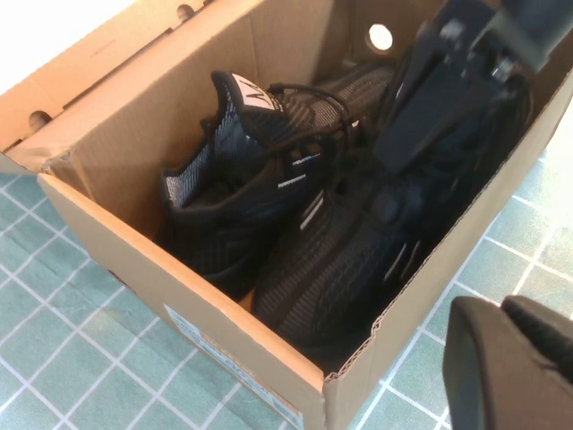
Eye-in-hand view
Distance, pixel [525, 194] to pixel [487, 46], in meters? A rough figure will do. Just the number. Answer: 0.22
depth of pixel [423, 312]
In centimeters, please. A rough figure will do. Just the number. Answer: 35
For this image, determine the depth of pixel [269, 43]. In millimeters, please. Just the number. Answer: 433
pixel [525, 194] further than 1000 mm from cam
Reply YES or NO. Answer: NO.
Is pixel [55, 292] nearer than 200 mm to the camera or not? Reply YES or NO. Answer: NO.
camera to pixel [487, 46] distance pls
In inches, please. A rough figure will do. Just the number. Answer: 10
